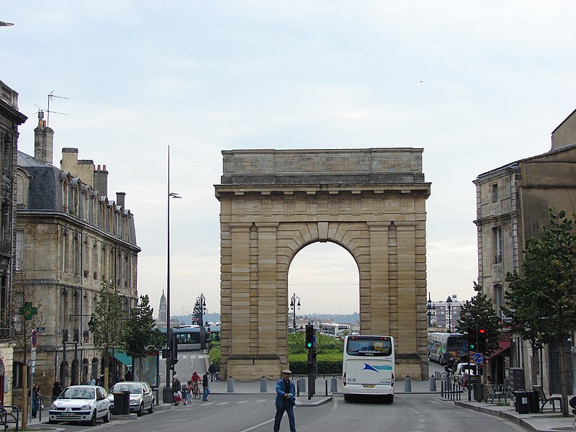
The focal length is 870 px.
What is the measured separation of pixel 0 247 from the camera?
37.6 metres

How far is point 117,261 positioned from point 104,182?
585cm

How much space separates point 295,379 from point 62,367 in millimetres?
18091

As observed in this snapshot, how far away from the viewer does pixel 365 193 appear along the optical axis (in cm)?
5778

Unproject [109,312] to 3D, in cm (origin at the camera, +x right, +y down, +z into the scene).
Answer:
(-991, 538, 4822)

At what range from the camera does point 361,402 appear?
41812mm

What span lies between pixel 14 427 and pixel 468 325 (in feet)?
81.9

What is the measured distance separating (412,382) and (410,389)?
16.2ft

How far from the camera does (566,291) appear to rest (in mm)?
29891

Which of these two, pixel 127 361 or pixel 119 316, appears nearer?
pixel 119 316

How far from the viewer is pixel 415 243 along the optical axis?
57.6m

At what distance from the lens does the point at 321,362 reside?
65.9 meters

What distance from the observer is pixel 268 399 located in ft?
149

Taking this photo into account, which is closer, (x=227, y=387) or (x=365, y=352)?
(x=365, y=352)

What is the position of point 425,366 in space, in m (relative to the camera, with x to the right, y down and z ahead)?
(9.09, 9.94, 57.19)

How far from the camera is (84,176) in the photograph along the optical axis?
2409 inches

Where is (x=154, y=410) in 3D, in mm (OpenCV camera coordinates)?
(-6524, 9479, 42375)

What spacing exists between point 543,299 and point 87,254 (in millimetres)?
32754

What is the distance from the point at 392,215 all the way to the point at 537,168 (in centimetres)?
1287

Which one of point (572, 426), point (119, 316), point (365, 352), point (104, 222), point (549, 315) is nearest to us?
point (572, 426)

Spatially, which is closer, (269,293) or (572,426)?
(572,426)

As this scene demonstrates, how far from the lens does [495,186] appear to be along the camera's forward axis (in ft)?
165

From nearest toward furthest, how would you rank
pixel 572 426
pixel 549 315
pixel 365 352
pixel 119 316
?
pixel 572 426 < pixel 549 315 < pixel 365 352 < pixel 119 316
